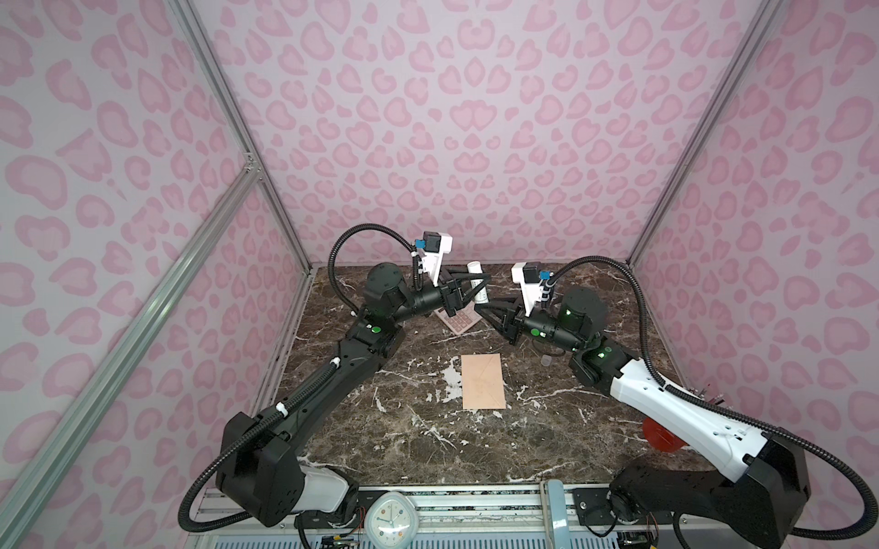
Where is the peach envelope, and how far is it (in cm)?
(483, 383), 93.5 cm
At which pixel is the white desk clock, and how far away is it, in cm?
(391, 519), 70.8 cm
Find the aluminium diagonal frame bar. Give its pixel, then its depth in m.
(101, 390), 0.513 m
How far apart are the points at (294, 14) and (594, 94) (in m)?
0.708
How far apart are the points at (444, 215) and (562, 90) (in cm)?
47.4
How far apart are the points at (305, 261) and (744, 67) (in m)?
1.332
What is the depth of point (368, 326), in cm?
58.4
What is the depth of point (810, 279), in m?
0.664
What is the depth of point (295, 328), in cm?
107.8
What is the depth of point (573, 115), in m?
0.887
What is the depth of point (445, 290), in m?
0.588
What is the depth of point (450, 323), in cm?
104.5
